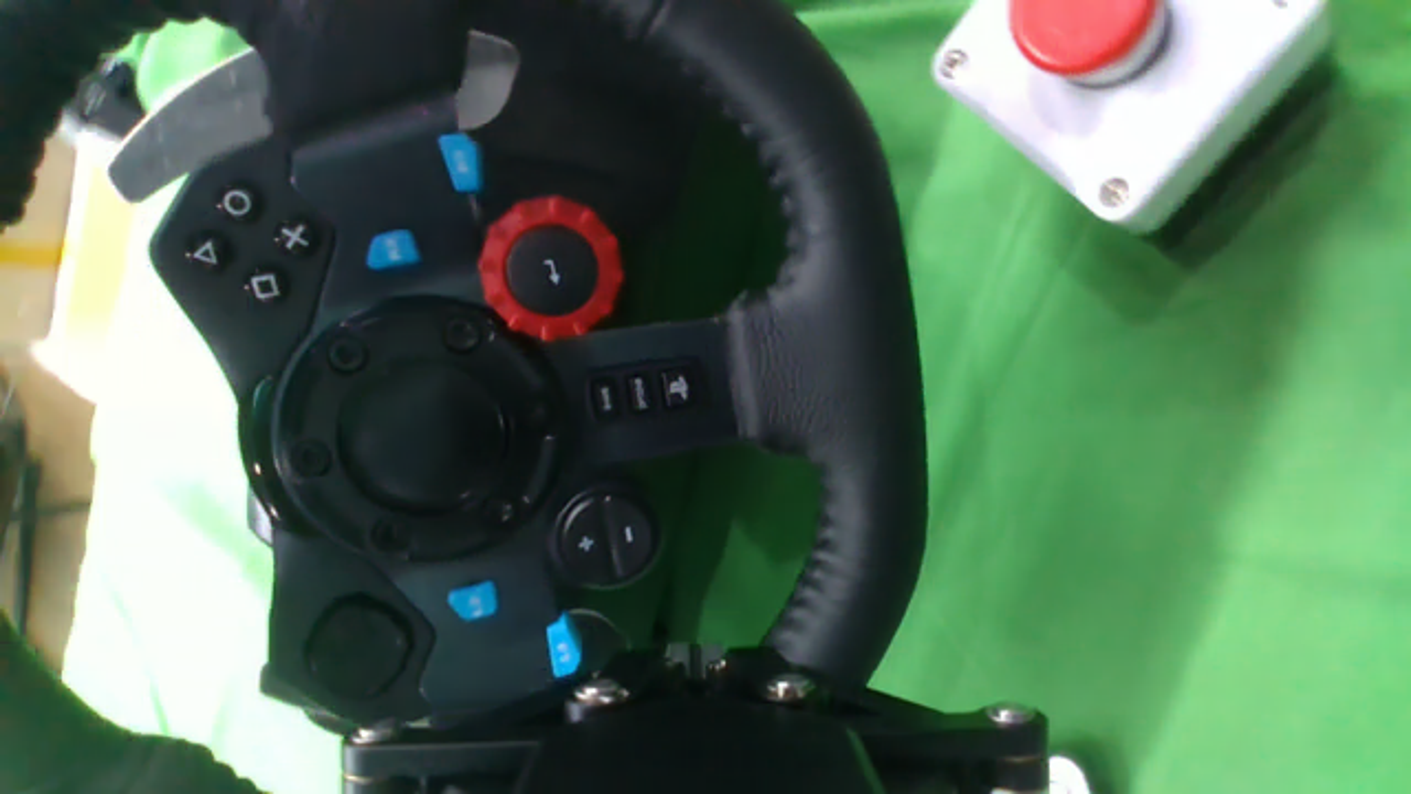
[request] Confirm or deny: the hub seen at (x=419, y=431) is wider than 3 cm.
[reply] yes
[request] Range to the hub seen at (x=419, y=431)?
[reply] around 0.254 m
